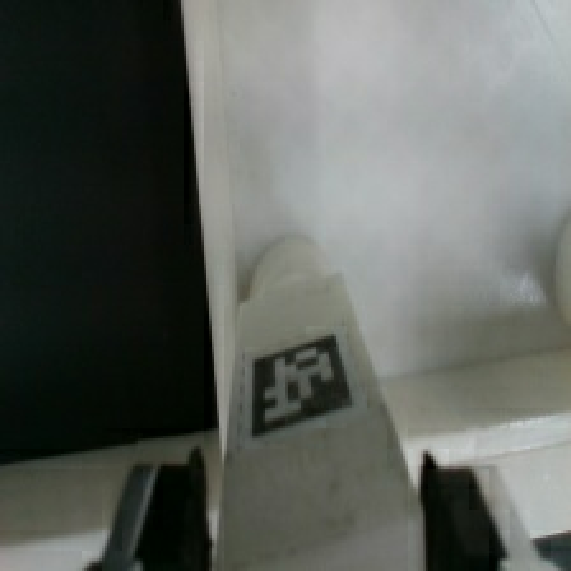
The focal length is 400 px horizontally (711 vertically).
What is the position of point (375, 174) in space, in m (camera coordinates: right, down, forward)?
(0.030, -0.021, 0.140)

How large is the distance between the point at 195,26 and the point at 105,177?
5.4 cm

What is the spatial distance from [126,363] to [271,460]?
0.10m

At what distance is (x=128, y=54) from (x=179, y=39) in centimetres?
1.7

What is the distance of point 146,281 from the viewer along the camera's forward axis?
0.475ft

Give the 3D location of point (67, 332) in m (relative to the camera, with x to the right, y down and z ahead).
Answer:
(-0.081, 0.011, 0.147)

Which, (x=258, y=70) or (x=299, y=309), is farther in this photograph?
(x=258, y=70)

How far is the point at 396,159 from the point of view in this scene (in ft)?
0.46

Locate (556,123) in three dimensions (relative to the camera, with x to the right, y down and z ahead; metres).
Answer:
(0.093, -0.031, 0.140)

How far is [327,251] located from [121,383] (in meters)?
0.08

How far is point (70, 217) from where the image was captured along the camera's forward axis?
0.14 m

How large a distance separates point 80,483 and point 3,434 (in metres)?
0.03

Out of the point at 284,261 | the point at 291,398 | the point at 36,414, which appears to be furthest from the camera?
the point at 36,414

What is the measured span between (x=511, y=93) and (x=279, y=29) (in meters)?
0.08

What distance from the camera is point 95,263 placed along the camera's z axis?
0.14 m

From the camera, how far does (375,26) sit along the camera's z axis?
0.13 m

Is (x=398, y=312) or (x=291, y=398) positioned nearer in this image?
(x=291, y=398)

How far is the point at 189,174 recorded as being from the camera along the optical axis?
139 mm

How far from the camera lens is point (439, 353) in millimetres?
152

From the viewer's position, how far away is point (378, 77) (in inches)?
5.30

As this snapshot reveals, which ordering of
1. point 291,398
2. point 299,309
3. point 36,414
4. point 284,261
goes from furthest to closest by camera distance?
point 36,414 > point 284,261 > point 299,309 > point 291,398

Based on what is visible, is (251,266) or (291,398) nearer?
(291,398)

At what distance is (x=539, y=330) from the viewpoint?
0.15 m
